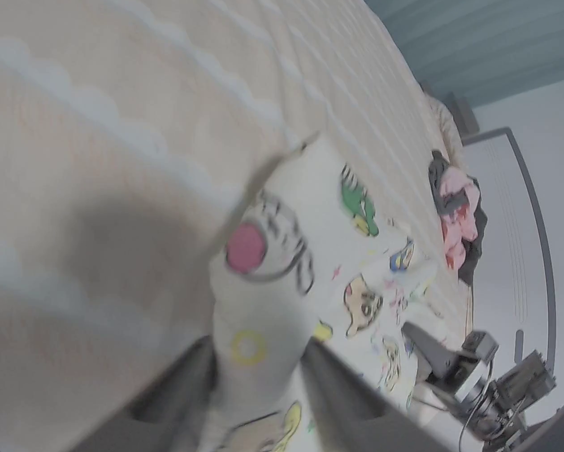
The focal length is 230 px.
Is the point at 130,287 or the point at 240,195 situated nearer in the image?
the point at 130,287

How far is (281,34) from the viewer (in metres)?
0.195

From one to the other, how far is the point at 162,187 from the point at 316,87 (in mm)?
196

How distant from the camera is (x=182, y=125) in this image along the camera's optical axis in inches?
4.36

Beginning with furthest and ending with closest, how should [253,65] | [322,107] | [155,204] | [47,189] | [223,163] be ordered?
[322,107] → [253,65] → [223,163] → [155,204] → [47,189]

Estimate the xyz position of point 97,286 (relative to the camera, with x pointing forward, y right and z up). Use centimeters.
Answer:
(7.4, -7.3, -2.5)

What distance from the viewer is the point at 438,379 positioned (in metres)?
0.201

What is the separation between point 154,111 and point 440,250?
2.135 feet

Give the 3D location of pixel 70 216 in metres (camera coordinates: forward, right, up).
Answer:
(0.070, -0.083, 0.003)

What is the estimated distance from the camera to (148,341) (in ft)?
0.276

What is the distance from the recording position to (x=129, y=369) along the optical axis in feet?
0.248

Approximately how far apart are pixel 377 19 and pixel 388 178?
3.091 feet

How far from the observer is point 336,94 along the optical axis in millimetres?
249

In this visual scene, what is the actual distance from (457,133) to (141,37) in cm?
150.5

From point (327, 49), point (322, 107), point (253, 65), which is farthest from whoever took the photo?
point (327, 49)

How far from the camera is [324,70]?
0.243 m

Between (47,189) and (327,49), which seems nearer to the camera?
(47,189)

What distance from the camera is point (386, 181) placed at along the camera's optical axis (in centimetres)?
30.5

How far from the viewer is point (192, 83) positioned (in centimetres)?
11.8

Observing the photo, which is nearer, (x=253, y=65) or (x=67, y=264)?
(x=67, y=264)

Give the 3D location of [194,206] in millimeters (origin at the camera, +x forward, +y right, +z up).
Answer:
(111, -44, 10)

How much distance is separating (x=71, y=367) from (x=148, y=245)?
0.061m

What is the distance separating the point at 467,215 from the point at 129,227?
807 mm
